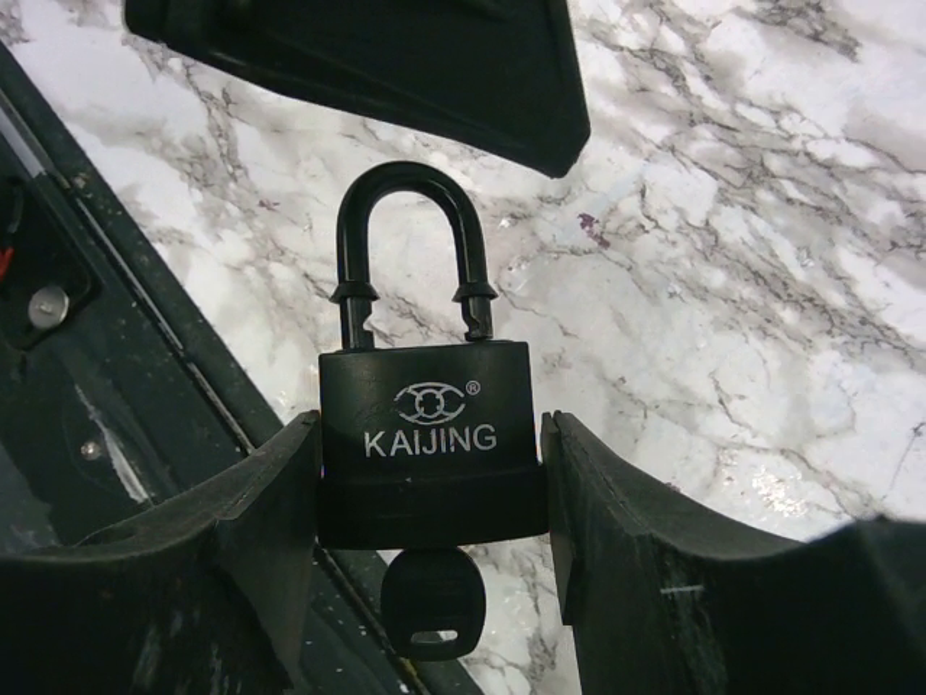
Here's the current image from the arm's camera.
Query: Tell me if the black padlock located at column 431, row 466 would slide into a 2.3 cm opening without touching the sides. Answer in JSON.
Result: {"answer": false}
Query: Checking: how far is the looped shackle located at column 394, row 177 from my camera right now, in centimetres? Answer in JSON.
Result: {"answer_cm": 15.6}
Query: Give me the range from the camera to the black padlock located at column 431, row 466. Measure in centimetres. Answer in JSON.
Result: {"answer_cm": 13.2}
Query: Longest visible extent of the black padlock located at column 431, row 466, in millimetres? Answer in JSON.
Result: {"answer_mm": 100}
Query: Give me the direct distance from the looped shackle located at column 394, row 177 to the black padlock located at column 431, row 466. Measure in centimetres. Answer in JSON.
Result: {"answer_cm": 7.9}
